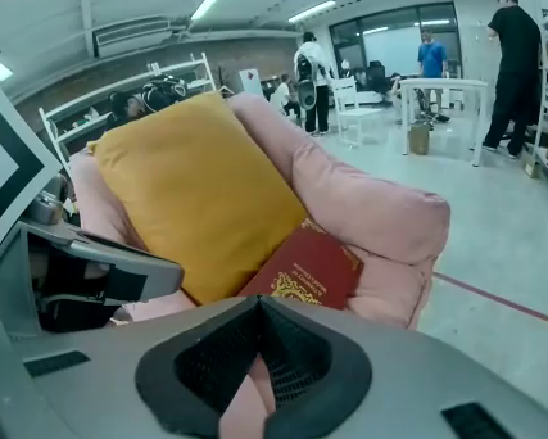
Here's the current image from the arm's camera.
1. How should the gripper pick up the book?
Grasp it firmly by an edge
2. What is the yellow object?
It is a cushion resting on the pink seat.
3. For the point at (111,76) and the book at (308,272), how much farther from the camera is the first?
roughly 6.1 feet
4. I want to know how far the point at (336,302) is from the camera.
roughly 1.2 feet
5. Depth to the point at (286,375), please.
roughly 0.3 feet
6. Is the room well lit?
Yes, the room is brightly lit by ceiling lights.
